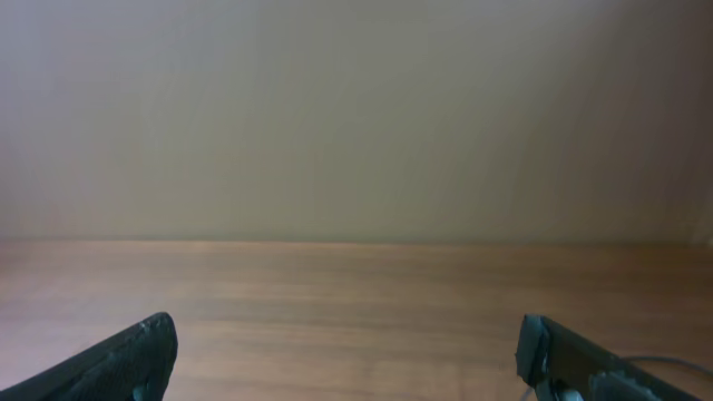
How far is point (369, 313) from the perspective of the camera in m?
0.502

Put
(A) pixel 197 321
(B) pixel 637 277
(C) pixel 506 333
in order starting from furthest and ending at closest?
(B) pixel 637 277, (A) pixel 197 321, (C) pixel 506 333

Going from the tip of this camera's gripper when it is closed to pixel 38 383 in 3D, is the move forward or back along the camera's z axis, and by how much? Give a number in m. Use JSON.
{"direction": "back", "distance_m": 0.035}

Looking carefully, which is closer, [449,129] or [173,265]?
[449,129]

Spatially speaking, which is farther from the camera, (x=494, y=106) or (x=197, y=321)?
(x=494, y=106)

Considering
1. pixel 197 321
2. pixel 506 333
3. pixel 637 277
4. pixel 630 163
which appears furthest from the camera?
pixel 630 163

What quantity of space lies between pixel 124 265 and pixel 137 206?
0.132 meters

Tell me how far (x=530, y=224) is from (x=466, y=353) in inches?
12.81

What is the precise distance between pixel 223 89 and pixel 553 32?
529mm

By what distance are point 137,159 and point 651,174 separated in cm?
91.6

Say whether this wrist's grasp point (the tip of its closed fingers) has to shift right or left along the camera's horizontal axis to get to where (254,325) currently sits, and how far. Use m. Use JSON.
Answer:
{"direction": "left", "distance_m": 0.133}

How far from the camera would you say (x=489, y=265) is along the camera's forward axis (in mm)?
597

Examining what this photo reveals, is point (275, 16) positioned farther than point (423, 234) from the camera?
No

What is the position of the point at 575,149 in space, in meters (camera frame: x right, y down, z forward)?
(0.369, -0.083, 0.595)

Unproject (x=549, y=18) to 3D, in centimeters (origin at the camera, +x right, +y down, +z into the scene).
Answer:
(28.8, -26.5, 52.3)

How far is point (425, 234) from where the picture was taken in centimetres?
68.6

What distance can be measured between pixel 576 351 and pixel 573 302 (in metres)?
0.511

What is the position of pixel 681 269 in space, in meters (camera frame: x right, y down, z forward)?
(0.514, 0.109, 0.560)

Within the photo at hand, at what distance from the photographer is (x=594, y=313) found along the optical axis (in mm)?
477

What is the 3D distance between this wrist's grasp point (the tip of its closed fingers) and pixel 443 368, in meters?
0.365

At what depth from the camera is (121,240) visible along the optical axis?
2.467 feet

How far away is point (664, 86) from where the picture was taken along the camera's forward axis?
1.788 ft

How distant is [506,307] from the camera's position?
0.497 meters

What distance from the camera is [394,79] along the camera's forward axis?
0.581 metres

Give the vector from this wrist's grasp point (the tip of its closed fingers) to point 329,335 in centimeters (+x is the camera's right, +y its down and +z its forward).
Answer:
(-3.0, 14.1, 37.1)

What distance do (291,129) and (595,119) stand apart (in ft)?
1.639

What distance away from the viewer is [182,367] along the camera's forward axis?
42.8cm
